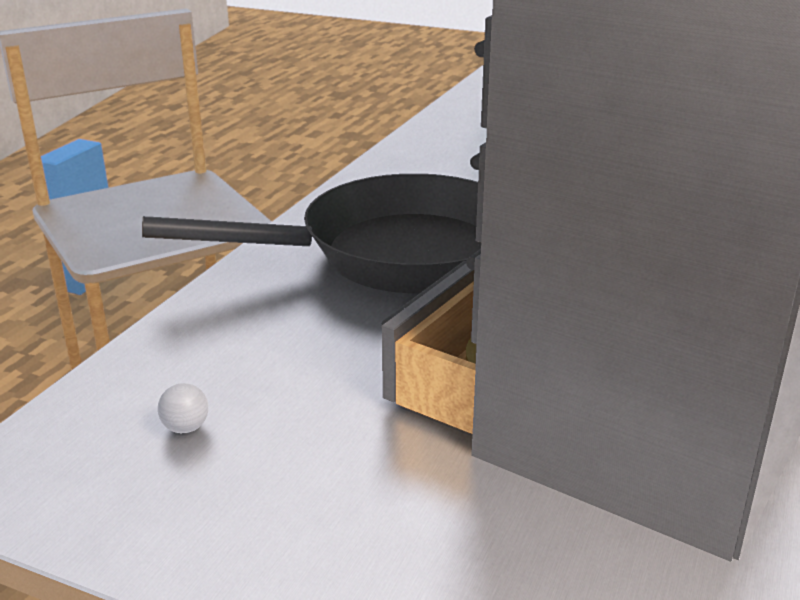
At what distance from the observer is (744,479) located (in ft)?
1.97

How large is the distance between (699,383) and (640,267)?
3.27 inches

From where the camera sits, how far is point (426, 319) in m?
0.78

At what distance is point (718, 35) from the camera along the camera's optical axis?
0.50 meters

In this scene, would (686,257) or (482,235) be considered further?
(482,235)

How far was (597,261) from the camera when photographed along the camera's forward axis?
595 mm

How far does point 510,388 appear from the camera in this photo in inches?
26.75

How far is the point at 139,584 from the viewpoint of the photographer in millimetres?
615

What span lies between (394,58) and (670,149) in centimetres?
460.7

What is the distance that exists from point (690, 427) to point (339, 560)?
0.25 metres

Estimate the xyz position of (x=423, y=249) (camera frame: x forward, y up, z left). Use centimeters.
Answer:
(103.7, 5.6, -2.6)

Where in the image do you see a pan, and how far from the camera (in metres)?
(366, 229), 1.082 metres

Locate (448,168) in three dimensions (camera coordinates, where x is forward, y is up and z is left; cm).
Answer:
(126.0, 17.6, -6.5)

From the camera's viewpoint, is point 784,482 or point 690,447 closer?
point 690,447

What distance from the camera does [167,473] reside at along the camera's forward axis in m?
0.71

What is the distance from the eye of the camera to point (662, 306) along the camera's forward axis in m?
0.58

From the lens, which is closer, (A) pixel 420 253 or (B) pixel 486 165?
(B) pixel 486 165

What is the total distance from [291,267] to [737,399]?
1.794 feet
